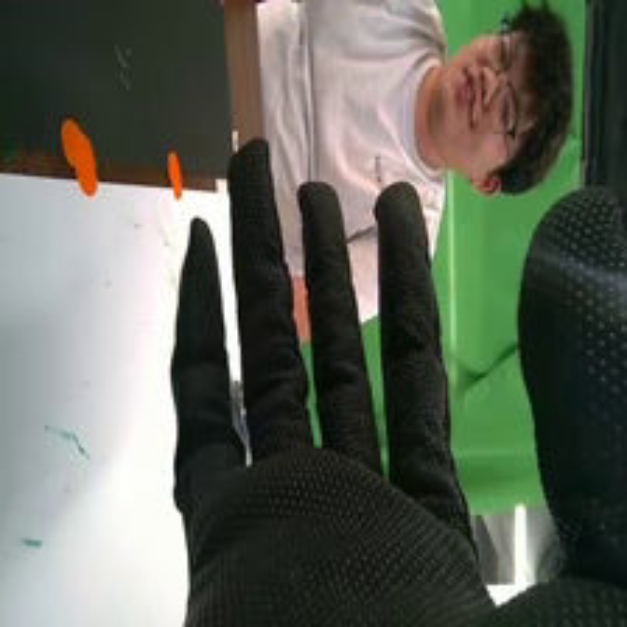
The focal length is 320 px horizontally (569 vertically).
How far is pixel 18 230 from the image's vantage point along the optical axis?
13.3 cm

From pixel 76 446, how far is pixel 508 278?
1.44m

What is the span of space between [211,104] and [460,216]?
4.034 ft

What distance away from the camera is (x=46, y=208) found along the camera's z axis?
14.5 centimetres

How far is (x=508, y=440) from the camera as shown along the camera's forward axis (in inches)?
51.50

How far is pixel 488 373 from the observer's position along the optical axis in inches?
51.28

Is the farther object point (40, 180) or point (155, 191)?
point (155, 191)

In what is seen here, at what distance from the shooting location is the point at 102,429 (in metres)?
0.17

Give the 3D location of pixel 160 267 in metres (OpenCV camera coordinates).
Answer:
(-0.111, -0.018, 0.225)

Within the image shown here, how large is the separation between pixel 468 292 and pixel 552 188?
1.268 ft

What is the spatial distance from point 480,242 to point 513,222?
0.435 feet

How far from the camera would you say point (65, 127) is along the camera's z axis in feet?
0.51

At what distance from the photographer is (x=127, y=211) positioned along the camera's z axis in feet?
0.64

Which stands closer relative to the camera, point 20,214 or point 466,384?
point 20,214

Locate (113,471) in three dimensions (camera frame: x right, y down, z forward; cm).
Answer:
(-11.4, 5.1, 17.6)

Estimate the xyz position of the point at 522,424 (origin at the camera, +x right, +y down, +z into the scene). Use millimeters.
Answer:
(848, 262, 1296)

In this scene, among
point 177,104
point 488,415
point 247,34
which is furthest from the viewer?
point 488,415

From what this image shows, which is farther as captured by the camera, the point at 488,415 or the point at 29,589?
the point at 488,415

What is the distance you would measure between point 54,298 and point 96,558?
0.08 metres

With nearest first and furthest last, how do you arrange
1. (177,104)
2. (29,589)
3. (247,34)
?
(29,589)
(177,104)
(247,34)

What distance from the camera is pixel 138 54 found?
209mm

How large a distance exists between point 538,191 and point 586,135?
1.80 metres

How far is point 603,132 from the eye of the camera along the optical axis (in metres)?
2.42
